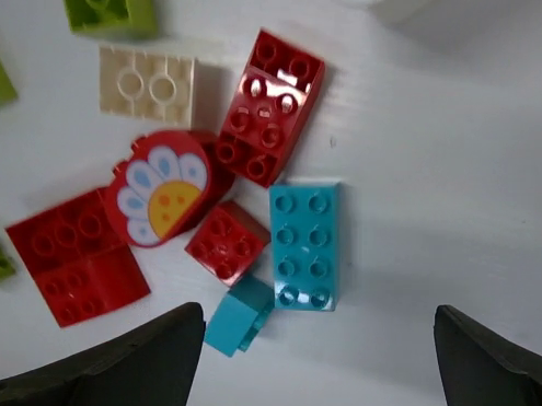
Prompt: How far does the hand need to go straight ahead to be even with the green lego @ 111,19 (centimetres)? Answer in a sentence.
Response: The green lego @ 111,19 lies ahead of the gripper tips, along the gripper axis, by 12.4 centimetres.

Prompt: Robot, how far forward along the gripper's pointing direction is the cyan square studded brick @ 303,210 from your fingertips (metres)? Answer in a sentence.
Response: The along-axis distance from the fingertips to the cyan square studded brick @ 303,210 works out to 0.068 metres.

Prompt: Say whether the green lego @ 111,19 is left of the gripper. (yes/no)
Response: yes

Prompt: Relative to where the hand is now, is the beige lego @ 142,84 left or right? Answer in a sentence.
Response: To center on the beige lego @ 142,84, the arm must translate left.

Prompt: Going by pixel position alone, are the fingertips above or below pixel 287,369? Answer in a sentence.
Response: In the photo, the fingertips are above pixel 287,369.

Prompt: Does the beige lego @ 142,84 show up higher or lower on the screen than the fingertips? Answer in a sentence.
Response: In the frame, the beige lego @ 142,84 appears higher than the fingertips.

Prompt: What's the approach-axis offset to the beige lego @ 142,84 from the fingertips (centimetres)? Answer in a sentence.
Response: For the fingertips to be even with the beige lego @ 142,84, the arm must advance 10.6 centimetres.

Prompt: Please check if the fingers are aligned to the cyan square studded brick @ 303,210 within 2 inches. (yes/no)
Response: yes

